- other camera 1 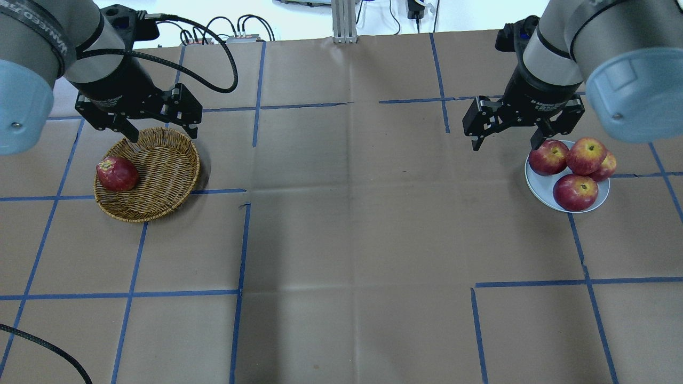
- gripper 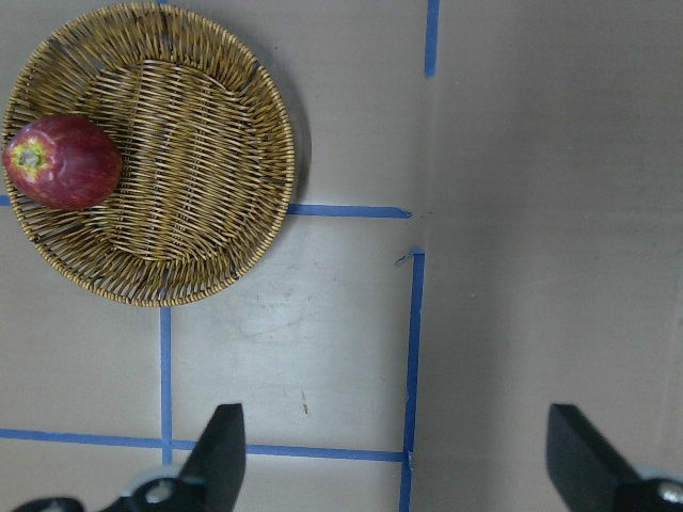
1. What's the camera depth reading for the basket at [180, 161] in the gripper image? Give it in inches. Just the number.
17.8
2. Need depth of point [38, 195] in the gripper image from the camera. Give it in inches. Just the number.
15.4
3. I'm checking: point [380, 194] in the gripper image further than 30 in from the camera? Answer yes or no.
No.
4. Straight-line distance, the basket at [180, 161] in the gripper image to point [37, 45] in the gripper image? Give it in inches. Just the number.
6.7
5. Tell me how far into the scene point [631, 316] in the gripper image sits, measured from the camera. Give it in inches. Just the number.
17.9
